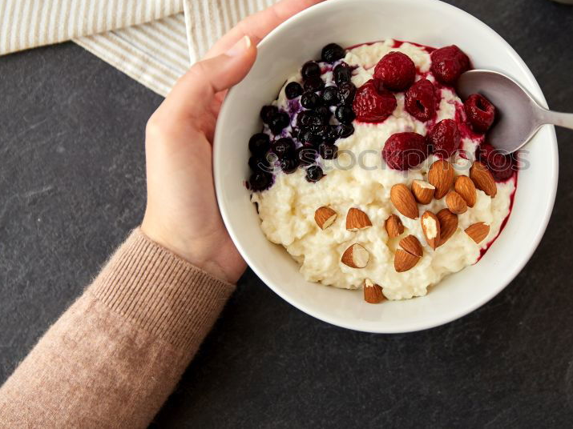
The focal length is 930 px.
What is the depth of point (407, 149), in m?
0.45
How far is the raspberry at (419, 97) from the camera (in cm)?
45.6
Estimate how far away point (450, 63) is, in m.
0.47
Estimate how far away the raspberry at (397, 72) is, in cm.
45.6
